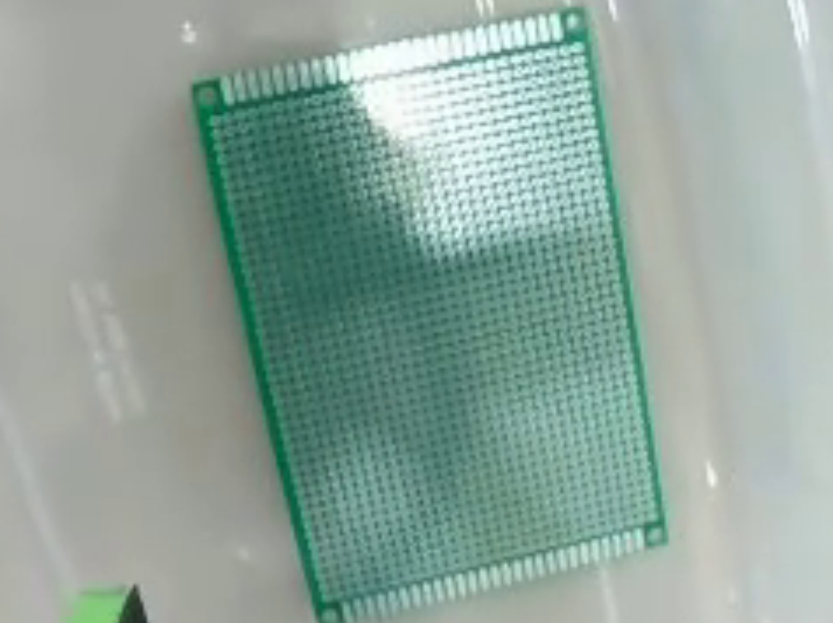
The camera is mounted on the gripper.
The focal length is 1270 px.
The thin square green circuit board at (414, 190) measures 7.9 cm across.
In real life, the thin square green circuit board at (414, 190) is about 11.8 cm long.
